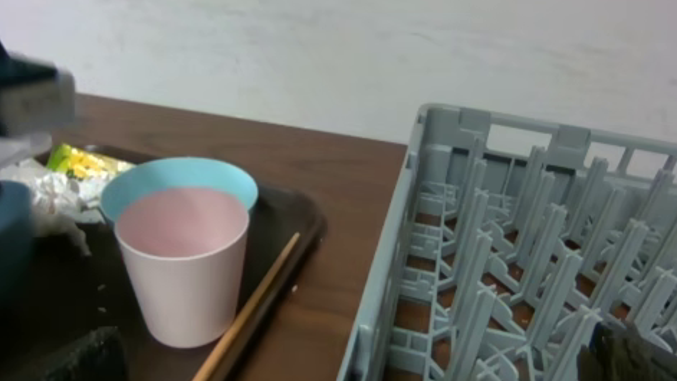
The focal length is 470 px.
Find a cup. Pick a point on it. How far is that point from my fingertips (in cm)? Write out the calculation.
Where the fingertips would meet: pixel (345, 366), depth ≈ 9.5 cm
Cup: pixel (183, 226), depth ≈ 30.3 cm
Ahead = object depth - fingertip depth = 30.3 - 9.5 = 20.8 cm
Right of the fingertips ≈ -10.6 cm
Down from the fingertips ≈ -1.4 cm
Straight-line distance = sqrt(ahead^2 + right^2 + down^2) = sqrt(20.8^2 + (-10.6)^2 + (-1.4)^2) = 23.4 cm
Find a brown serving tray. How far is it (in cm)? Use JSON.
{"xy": [78, 298], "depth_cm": 32.1}
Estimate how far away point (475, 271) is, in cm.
29.5
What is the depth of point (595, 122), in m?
0.56
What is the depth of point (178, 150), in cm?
54.1
